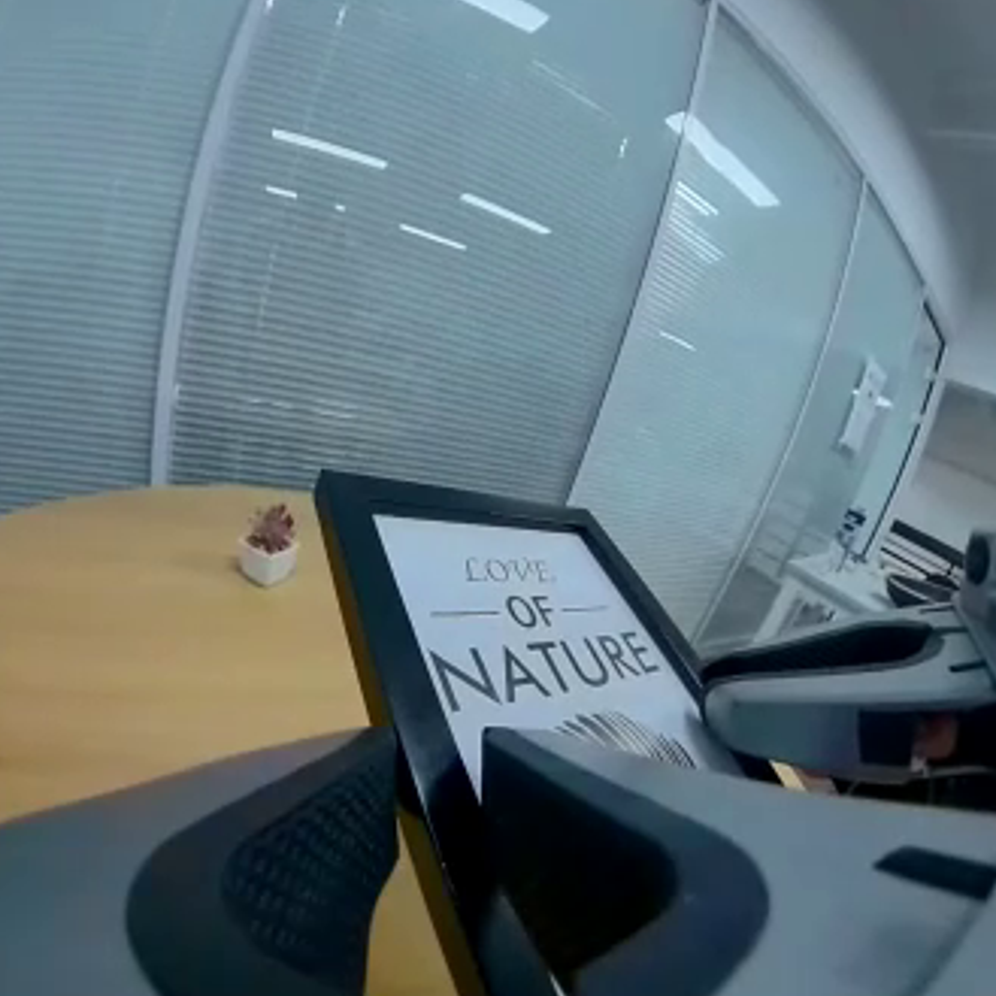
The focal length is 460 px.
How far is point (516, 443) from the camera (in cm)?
125.6
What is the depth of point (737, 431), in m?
1.586
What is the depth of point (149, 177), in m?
0.692
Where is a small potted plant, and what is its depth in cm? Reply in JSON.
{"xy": [270, 549], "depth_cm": 49.9}
